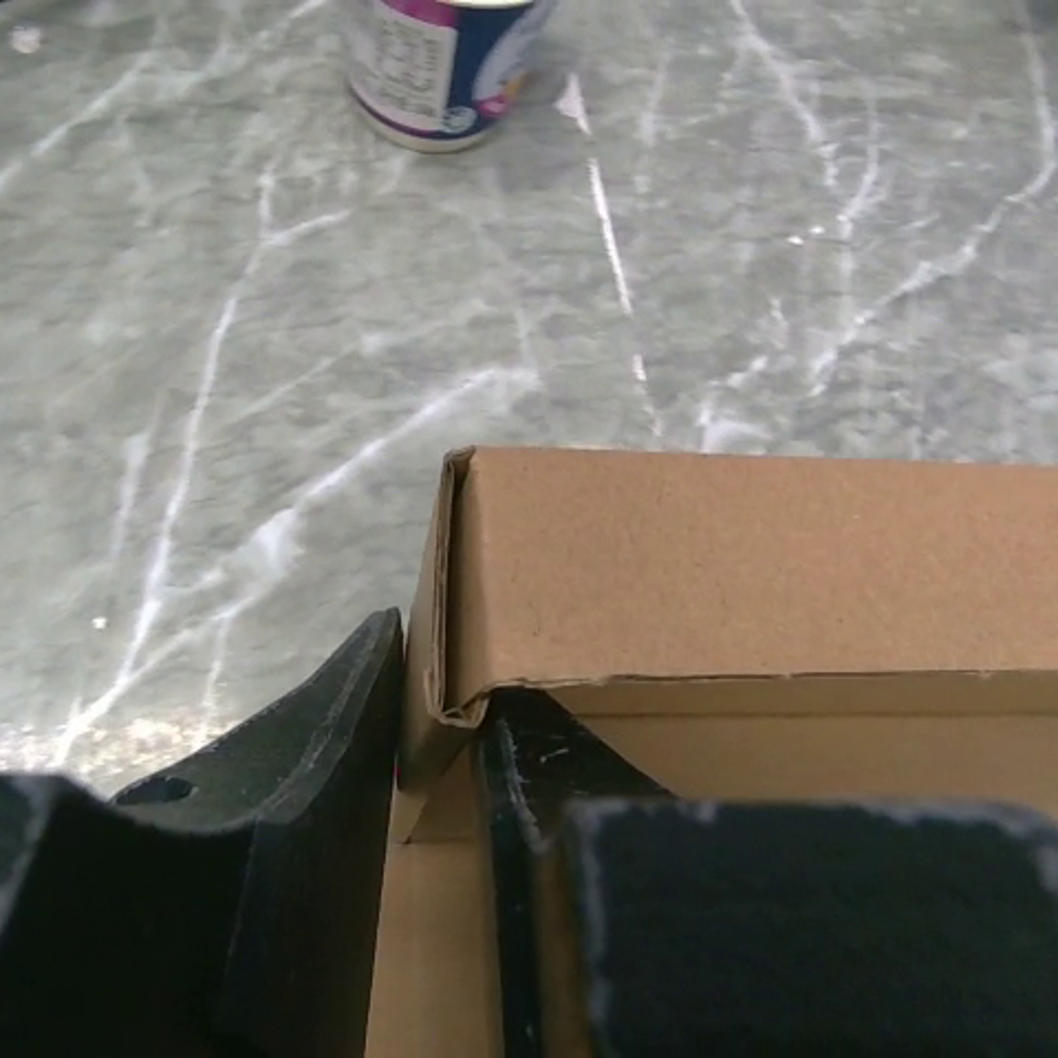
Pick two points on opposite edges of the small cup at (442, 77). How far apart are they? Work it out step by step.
Physical size ≈ 5.2 cm
Endpoints: (347, 77), (521, 77)
Size in pixels = 521 - 347 = 174 px
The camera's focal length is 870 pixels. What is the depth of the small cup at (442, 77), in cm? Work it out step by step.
Depth = focal length · physical size / size in pixels = 870 · 5.2 / 174 = 26.0 cm
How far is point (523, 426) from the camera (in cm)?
25.1
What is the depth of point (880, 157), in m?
0.319
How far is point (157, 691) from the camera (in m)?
0.207
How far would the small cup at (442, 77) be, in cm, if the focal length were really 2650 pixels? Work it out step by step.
Depth = focal length · physical size / size in pixels = 2650 · 5.2 / 174 = 79.2 cm
